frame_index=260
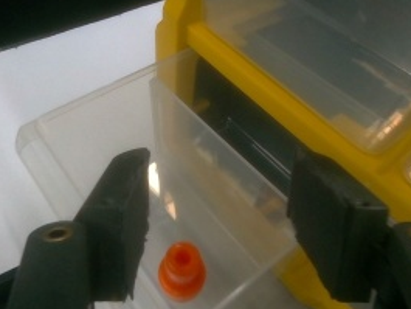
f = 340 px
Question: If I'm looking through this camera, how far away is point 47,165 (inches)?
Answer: 5.6 in

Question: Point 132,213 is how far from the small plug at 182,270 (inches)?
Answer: 4.0 in

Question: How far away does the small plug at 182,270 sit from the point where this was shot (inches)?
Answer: 6.8 in

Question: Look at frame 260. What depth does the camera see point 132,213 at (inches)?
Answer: 3.2 in

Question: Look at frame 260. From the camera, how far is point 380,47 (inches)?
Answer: 4.9 in

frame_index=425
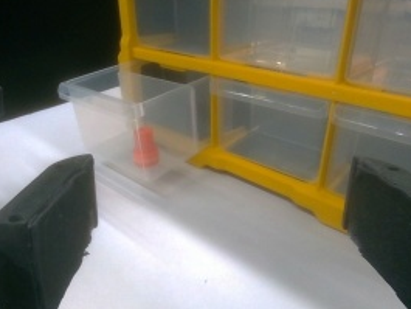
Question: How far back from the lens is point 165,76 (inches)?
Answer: 15.2 in

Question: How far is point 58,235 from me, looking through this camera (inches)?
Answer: 2.9 in

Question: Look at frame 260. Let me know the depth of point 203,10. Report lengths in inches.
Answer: 7.2 in

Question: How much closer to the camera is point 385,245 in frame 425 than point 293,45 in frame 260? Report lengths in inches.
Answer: 2.6 in

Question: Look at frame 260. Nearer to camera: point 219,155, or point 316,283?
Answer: Point 219,155

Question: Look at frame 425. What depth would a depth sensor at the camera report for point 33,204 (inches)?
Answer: 2.7 in

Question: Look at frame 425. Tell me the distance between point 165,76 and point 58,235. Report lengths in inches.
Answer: 13.1 in

